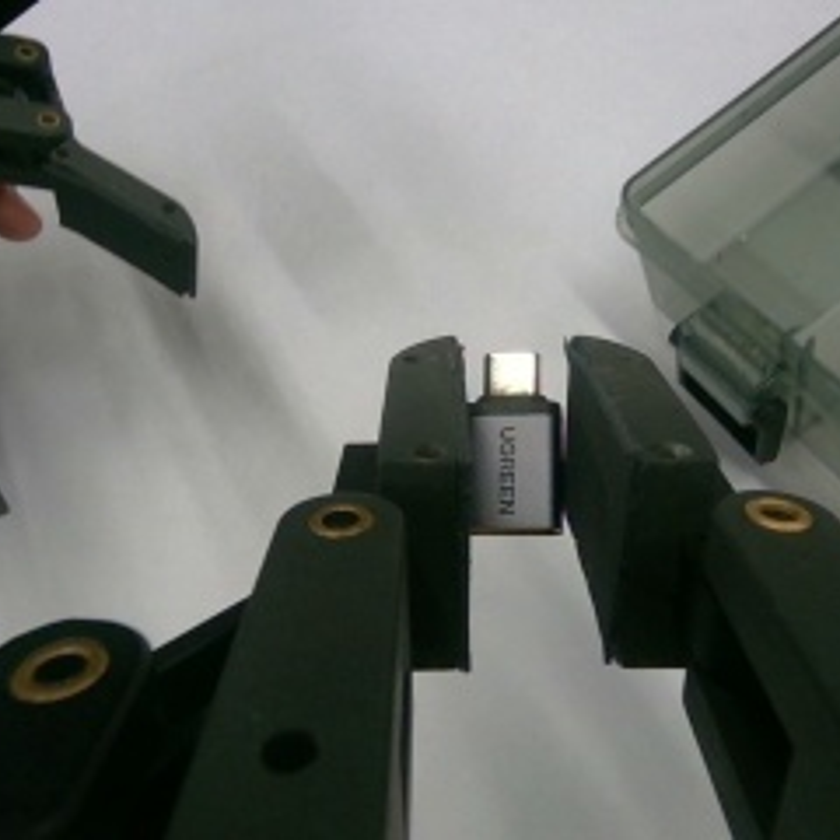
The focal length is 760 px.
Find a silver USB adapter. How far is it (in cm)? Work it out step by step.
Position in the image: (516, 418)
Edge pixels: (514, 355), (514, 533)
Size in the image = 533 - 355 = 178 px
Real size ≈ 2.4 cm
Distance from the camera = focal length × real size / size in the image = 760 × 2.4 / 178 = 10.2 cm
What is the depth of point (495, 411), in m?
0.096
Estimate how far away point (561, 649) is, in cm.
16.3
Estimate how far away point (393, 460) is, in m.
0.076
